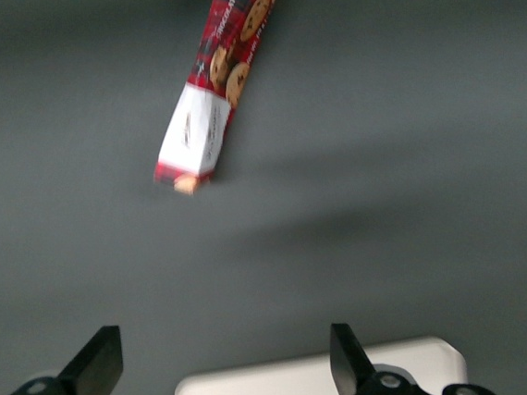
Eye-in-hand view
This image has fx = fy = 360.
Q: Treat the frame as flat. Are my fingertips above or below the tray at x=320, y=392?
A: In the frame, the fingertips are above the tray at x=320, y=392.
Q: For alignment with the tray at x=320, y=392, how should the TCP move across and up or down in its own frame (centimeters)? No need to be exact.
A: Aligning the claw with the tray at x=320, y=392 in the gripper's frame takes 10 cm to the right and 22 cm down.
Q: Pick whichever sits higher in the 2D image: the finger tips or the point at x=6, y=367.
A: The finger tips are higher in the 2D image.
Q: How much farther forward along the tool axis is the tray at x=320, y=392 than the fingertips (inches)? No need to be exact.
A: 10 in ahead.
